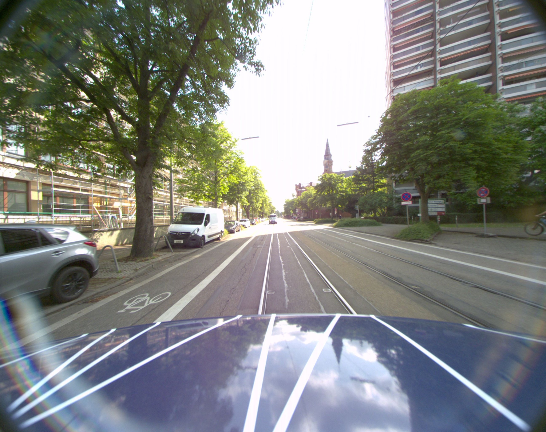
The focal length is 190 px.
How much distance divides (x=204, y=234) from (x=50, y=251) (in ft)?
24.7

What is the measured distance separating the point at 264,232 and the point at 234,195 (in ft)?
25.6

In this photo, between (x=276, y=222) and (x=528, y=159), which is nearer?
(x=528, y=159)

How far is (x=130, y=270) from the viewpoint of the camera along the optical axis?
21.0ft

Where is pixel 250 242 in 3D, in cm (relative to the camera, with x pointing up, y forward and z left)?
(-166, 1307, 161)

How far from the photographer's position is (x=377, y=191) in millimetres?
36418

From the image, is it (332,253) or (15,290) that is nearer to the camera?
(15,290)

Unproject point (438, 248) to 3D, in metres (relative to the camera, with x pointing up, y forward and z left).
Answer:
(-1.52, 9.57, -8.21)

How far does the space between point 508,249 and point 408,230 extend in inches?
368

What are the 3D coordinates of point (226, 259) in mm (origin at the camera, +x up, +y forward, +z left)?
(-1747, 8093, 2023)

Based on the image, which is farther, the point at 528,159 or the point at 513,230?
the point at 513,230

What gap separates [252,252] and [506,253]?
10.7 metres

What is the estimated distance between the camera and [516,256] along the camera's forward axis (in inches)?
287

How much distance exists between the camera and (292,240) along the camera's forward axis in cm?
1417

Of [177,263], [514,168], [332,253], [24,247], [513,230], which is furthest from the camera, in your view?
[513,230]

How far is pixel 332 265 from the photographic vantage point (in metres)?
6.68

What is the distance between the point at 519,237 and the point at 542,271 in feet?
24.2

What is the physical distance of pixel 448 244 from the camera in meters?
9.63

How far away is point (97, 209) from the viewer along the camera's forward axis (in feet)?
65.3

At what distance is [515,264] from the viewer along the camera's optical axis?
20.8 feet

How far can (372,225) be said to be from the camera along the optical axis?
22.7m

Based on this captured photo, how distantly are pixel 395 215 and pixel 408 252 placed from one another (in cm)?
2325

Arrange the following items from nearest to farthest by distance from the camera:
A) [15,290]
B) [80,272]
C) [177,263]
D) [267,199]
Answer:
1. [15,290]
2. [80,272]
3. [177,263]
4. [267,199]
